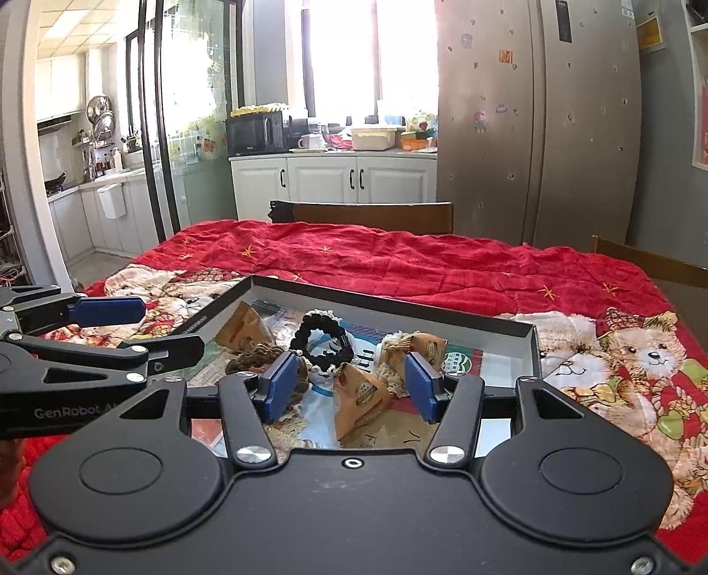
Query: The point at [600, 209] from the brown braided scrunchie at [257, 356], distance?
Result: ~143 cm
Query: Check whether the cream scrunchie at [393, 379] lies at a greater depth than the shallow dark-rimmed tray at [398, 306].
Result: No.
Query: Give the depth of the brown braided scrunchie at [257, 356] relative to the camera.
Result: It's about 26 cm away.
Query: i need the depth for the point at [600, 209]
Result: The depth is 108 cm.
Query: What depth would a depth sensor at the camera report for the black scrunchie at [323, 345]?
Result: The black scrunchie at [323, 345] sits about 30 cm away.
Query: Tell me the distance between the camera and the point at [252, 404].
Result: About 8 cm from the camera.
